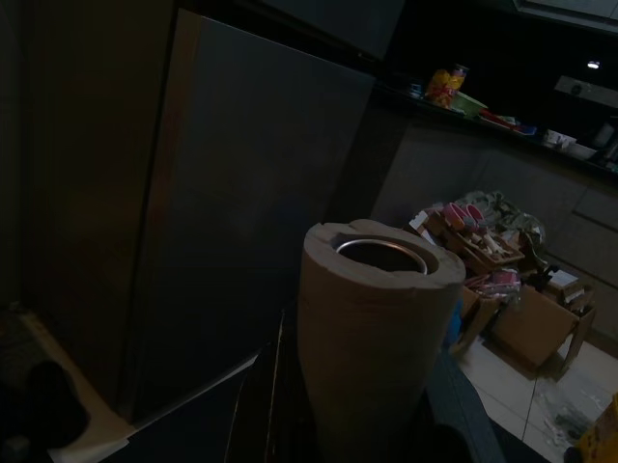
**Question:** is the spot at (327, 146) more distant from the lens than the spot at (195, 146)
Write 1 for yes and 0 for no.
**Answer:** 1

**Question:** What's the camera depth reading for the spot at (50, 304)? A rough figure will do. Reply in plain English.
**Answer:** Approximately 0.92 m.

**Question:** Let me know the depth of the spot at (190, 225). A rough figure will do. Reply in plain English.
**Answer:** Roughly 0.63 m from the viewpoint.

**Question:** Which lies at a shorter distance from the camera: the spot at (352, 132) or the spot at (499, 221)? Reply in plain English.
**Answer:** Going with the spot at (352, 132).

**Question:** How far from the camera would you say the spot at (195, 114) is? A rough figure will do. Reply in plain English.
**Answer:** 0.53 m.

